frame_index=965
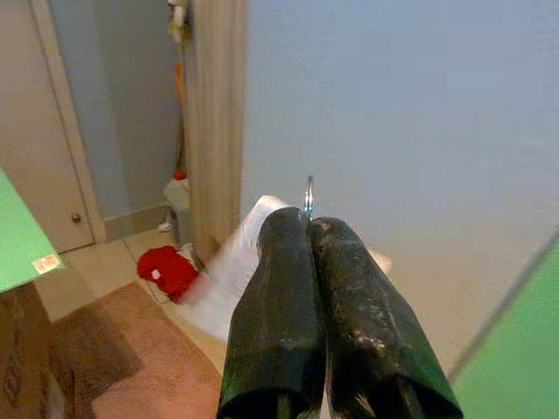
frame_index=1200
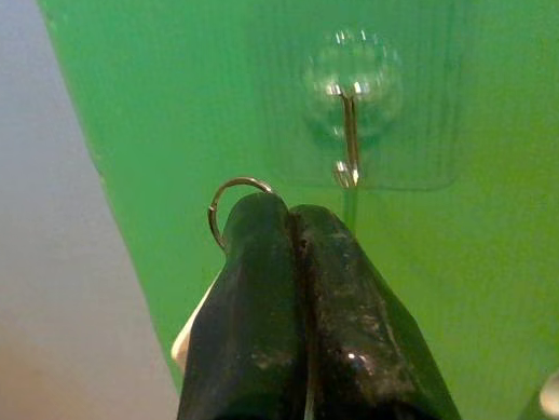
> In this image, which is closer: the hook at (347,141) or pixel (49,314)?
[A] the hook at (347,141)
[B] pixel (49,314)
A
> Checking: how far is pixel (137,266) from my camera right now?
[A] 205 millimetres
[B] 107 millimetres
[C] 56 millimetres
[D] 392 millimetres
A
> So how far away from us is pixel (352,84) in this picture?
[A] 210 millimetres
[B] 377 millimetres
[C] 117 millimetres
C
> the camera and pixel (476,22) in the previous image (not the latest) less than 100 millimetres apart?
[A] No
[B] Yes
A
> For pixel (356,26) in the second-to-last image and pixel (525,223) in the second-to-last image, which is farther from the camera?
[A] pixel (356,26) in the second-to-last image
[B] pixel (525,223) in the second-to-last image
A
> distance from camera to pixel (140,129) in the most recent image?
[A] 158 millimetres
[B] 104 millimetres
A
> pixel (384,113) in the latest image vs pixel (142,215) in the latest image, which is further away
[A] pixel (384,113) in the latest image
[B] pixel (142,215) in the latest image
B
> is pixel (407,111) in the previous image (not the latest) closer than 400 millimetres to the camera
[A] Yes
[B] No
A
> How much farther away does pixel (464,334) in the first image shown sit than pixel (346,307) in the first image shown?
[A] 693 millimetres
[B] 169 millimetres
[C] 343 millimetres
B
